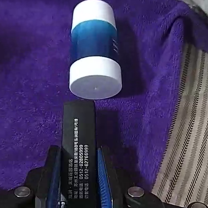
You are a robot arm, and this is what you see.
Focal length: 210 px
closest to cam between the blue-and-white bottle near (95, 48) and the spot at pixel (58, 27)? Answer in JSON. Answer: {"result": "blue-and-white bottle near (95, 48)"}
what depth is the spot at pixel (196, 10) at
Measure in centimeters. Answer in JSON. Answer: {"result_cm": 15.2}
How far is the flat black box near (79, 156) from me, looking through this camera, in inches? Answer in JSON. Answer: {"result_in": 4.5}
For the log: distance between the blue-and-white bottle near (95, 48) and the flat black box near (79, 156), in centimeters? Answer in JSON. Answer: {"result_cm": 7.0}
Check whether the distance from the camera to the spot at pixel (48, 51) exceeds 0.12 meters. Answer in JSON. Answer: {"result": true}
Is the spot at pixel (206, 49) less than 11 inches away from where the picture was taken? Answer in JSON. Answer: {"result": true}
